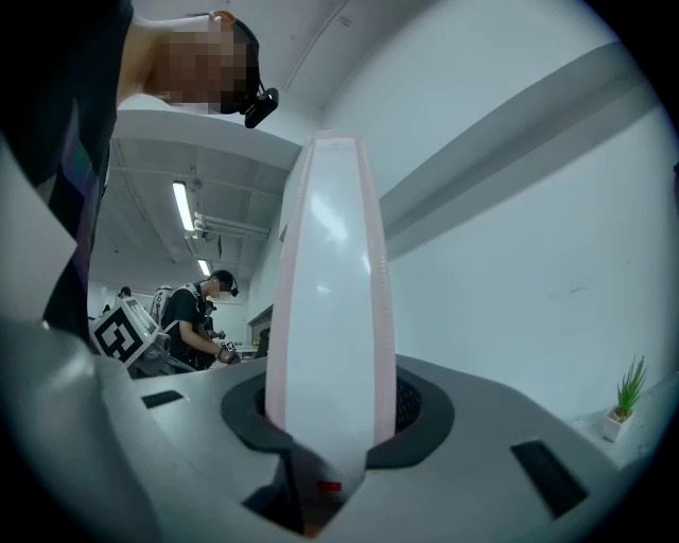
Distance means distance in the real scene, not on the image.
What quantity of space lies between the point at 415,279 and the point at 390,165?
0.395 meters

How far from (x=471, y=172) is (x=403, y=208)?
262mm

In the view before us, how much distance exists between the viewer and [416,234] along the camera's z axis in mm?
542

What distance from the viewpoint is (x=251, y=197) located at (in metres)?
2.096

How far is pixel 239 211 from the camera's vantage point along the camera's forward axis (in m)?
2.290

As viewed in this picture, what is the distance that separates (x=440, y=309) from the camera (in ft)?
1.437

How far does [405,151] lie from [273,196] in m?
2.217

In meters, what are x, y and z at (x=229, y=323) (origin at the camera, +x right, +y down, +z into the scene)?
(-3.194, 1.578, 3.989)

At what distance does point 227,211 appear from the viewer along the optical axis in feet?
7.354

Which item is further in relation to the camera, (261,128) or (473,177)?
(261,128)

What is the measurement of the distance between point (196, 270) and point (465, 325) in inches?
211.67

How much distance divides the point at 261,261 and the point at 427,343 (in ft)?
9.707

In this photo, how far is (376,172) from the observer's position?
52.0 cm

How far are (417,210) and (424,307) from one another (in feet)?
1.140

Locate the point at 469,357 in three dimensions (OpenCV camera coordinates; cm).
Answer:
(35.9, 24.4, 33.8)

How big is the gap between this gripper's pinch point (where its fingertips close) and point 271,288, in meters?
2.025

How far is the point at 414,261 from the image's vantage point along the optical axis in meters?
0.540

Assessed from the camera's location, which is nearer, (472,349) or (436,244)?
(472,349)

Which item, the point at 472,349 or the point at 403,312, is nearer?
the point at 472,349

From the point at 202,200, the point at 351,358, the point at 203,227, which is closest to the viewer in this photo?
the point at 351,358

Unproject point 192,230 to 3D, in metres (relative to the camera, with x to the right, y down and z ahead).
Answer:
(-2.561, -0.682, 2.165)

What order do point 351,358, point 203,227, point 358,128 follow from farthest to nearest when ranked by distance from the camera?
point 203,227 → point 358,128 → point 351,358

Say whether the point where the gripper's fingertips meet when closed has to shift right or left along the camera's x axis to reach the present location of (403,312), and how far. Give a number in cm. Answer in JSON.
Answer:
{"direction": "right", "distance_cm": 23.9}

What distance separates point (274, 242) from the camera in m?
2.076

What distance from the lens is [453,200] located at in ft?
1.408

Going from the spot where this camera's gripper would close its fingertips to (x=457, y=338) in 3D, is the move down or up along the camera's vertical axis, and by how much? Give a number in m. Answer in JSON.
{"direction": "down", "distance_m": 0.146}

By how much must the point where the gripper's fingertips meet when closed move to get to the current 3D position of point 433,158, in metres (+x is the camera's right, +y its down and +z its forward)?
(0.263, -0.358, 0.242)
